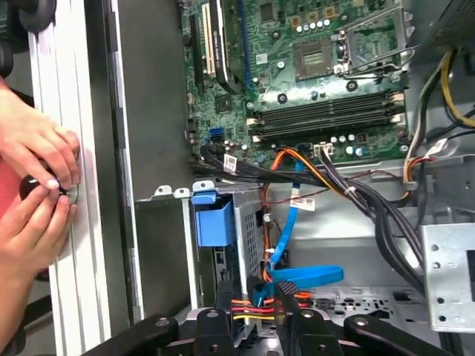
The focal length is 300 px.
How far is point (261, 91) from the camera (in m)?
0.345
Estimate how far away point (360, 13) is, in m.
0.311
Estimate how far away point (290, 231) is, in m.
0.286
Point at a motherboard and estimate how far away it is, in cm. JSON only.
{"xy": [302, 74], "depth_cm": 33.0}
